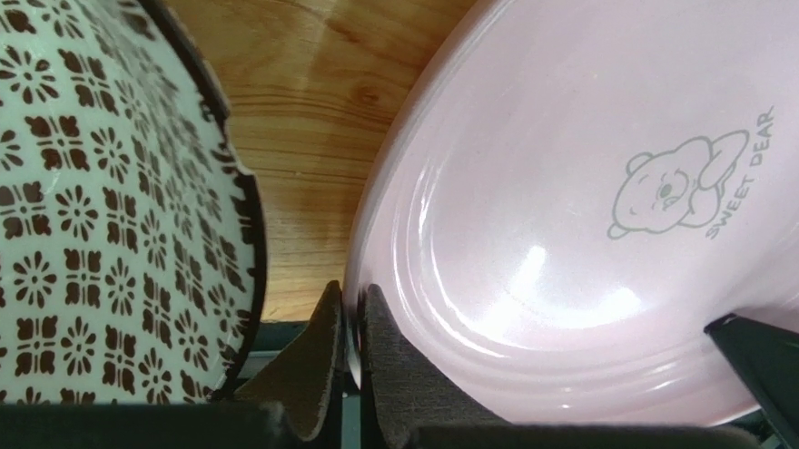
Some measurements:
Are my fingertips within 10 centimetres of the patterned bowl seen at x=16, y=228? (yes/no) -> Yes
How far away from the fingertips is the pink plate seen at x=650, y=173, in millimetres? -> 89 millimetres
